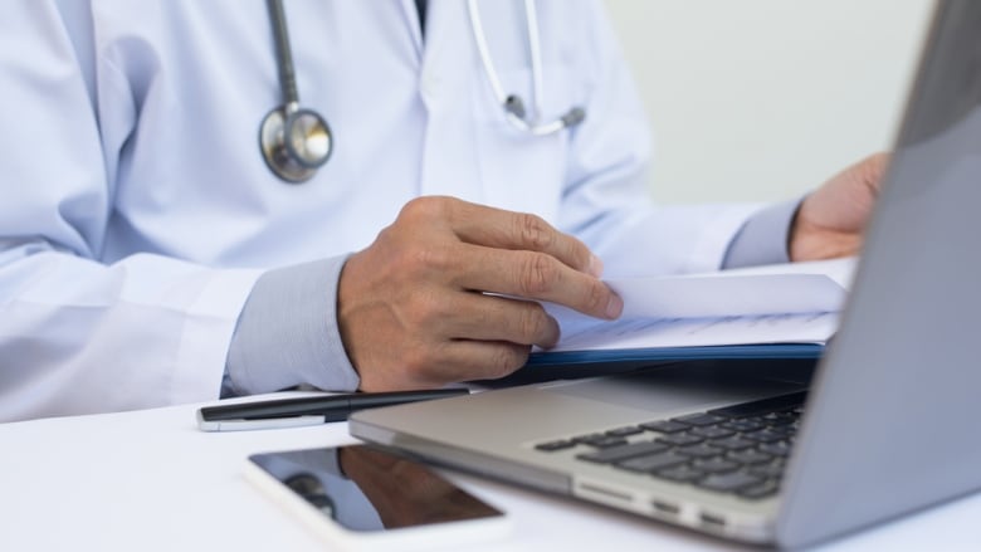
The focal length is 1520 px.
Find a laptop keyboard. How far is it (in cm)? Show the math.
Location: (703, 445)
Edge pixels: (537, 448), (791, 443)
Apparent size = sqrt((791 - 537)^2 + (448 - 443)^2) = 254 px
Real size ≈ 11.2 cm
Depth = focal length * real size / apparent size = 1520 * 11.2 / 254 = 67.0 cm
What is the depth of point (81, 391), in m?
1.034
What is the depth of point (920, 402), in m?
0.601
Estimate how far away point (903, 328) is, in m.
0.579
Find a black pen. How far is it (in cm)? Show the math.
Location: (306, 409)
Edge pixels: (198, 421), (467, 391)
Apparent size = sqrt((467 - 198)^2 + (421 - 391)^2) = 271 px
Real size ≈ 14.9 cm
Depth = focal length * real size / apparent size = 1520 * 14.9 / 271 = 83.6 cm
